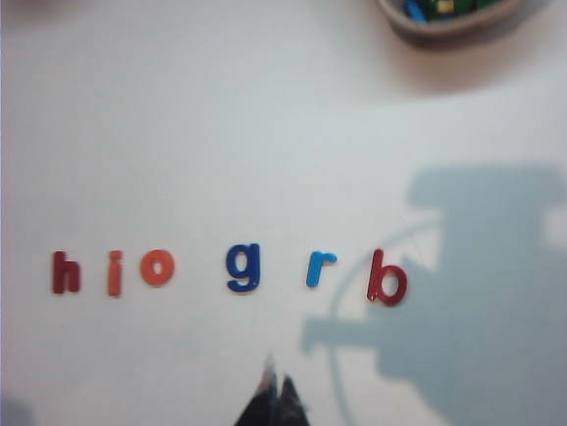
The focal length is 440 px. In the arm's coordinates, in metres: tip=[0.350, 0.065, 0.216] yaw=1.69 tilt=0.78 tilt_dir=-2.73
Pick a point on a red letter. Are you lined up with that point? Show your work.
Red letter: pixel (378, 271)
Spot straight below the gripper: (394, 331)
Gap right in the picture ≈ -0.009 m
Gap up in the picture ≈ 0.035 m
Picture right, in the arm's axes = (cos(yaw), sin(yaw)) = (cos(1.69), sin(1.69)) = (-0.119, 0.993)
Picture up, in the arm's axes = (-sin(yaw), cos(yaw)) = (-0.993, -0.119)
Move = gap right · picture right + gap up · picture up = -0.009 · (-0.119, 0.993) + 0.035 · (-0.993, -0.119) = (-0.034, -0.013) m
Target = tip + move = (0.350, 0.065) + (-0.034, -0.013) = (0.316, 0.052) m
Length of the move = √((-0.034)² + (-0.013)²) = 0.036 m
Lined up (within 0.02 m)? 0.036 ≥ 0.02, so no
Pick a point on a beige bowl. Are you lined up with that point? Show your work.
Beige bowl: pixel (478, 19)
Spot straight below the gripper: (394, 331)
Gap right in the picture ≈ 0.054 m
Gap up in the picture ≈ 0.171 m
Picture right, in the arm's axes = (cos(yaw), sin(yaw)) = (cos(1.69), sin(1.69)) = (-0.119, 0.993)
Picture up, in the arm's axes = (-sin(yaw), cos(yaw)) = (-0.993, -0.119)
Move = gap right · picture right + gap up · picture up = 0.054 · (-0.119, 0.993) + 0.171 · (-0.993, -0.119) = (-0.176, 0.033) m
Target = tip + move = (0.350, 0.065) + (-0.176, 0.033) = (0.174, 0.098) m
Length of the move = √((-0.176)² + 0.033²) = 0.179 m
Lined up (within 0.02 m)? 0.179 ≥ 0.02, so no
